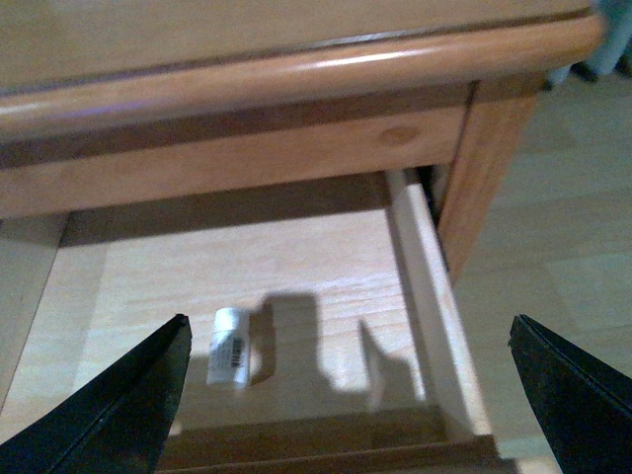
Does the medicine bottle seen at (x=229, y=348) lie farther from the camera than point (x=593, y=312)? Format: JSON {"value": false}
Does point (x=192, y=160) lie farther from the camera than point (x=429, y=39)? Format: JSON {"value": true}
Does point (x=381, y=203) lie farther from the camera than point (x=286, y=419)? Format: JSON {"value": true}
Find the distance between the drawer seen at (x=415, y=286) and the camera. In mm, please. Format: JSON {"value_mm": 322}
